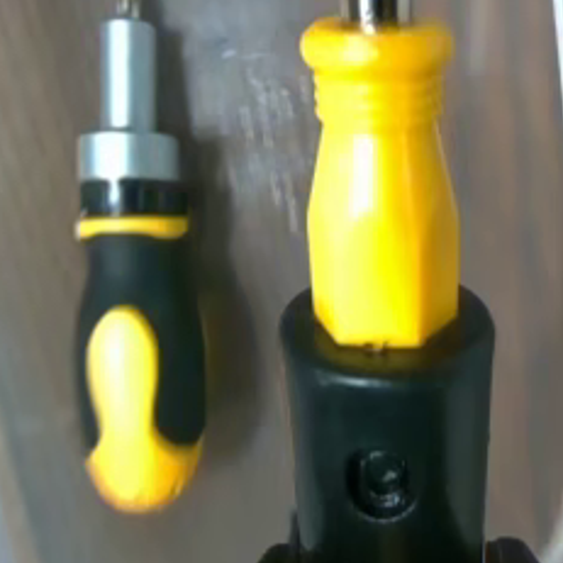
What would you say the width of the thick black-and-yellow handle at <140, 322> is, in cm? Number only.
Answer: 2.8
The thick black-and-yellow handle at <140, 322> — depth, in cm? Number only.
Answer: 17.8
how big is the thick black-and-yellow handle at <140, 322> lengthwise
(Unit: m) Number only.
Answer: 0.076
